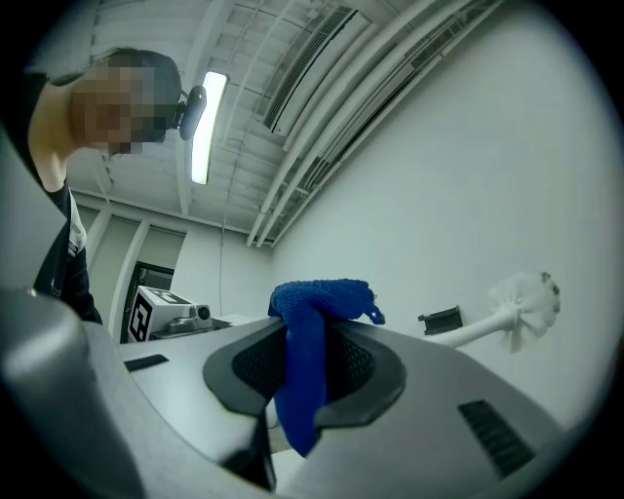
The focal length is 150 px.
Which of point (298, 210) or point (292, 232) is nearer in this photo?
point (298, 210)

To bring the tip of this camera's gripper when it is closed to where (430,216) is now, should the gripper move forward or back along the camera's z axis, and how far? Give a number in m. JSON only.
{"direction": "forward", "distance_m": 0.537}

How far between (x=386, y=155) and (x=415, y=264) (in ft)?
2.753

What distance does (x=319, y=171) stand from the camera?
1544 mm

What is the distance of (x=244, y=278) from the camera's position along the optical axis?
2251 millimetres

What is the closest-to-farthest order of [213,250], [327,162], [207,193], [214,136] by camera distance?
[214,136], [327,162], [207,193], [213,250]

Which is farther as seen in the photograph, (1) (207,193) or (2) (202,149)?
(1) (207,193)

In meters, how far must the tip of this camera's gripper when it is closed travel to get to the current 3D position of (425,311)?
0.788

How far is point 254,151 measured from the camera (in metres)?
1.513

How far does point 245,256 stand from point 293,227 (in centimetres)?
104.8

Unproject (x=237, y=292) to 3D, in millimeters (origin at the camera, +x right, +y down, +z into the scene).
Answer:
(-1102, 732, 2079)

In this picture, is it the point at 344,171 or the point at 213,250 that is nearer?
the point at 344,171

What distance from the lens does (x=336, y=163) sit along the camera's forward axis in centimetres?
133.1

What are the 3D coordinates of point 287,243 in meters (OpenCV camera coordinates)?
(-0.335, -0.034, 2.224)

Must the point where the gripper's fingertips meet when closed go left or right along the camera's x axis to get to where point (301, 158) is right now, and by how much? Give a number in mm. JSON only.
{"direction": "left", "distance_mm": 68}

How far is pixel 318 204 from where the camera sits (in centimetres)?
166.1

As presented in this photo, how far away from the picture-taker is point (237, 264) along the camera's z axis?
229.6 cm

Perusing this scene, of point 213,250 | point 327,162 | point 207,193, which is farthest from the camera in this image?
point 213,250

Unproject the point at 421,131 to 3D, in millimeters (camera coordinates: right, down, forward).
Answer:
(761, -774, 697)

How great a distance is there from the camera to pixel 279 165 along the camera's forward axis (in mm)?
1720

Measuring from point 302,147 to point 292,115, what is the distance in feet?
1.039

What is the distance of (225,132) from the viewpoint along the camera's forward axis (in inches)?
41.71

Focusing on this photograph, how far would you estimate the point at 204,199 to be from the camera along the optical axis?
6.434 feet

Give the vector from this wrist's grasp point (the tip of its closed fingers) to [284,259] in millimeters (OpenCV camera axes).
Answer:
(-370, 165, 2094)

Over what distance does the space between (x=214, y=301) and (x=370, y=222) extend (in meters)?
2.206

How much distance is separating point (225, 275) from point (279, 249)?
3.154ft

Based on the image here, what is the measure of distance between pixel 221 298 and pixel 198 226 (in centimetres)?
130.2
